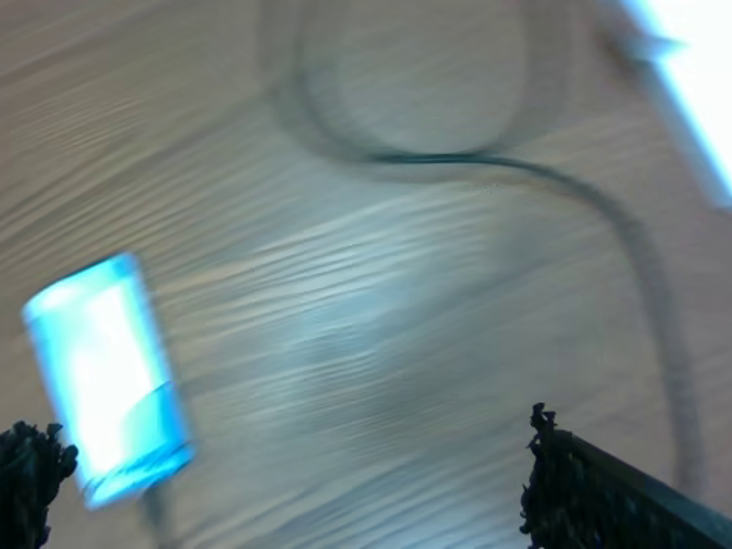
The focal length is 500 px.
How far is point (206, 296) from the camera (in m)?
0.35
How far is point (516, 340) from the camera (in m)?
0.32
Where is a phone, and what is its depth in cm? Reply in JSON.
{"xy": [87, 317], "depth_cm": 35.7}
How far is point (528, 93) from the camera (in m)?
0.34
